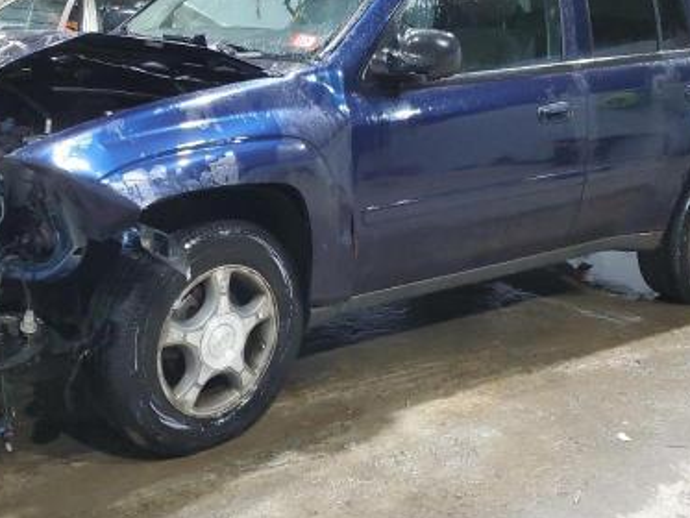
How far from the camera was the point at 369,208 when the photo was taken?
10.5ft

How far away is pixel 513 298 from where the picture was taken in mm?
4856

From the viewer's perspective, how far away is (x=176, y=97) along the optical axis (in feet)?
9.16

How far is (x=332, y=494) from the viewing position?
290 cm

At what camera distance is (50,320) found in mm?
2910

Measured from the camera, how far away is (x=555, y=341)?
14.1 ft

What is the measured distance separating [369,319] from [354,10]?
1.71 metres

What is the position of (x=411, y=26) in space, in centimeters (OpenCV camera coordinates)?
(24, -83, 331)

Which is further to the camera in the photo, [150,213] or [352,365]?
[352,365]

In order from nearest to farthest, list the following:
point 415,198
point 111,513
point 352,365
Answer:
point 111,513 < point 415,198 < point 352,365

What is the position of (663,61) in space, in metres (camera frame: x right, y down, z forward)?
(1.40, -0.87, 4.11)

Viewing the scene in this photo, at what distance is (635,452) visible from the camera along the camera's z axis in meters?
3.29

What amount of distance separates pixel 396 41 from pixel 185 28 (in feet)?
3.52

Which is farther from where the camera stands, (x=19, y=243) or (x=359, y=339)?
(x=359, y=339)

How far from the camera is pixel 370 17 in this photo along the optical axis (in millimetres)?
3182

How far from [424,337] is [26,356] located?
2044 mm

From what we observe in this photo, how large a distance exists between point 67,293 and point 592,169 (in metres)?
2.19

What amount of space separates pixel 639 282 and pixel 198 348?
10.2 feet

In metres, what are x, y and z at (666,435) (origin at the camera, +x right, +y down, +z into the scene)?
(1.15, 0.63, 3.44)

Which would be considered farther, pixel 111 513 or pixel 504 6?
pixel 504 6

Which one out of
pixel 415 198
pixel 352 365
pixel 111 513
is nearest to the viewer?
pixel 111 513

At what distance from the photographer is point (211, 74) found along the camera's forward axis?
3.01 metres

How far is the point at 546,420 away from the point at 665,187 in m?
1.41
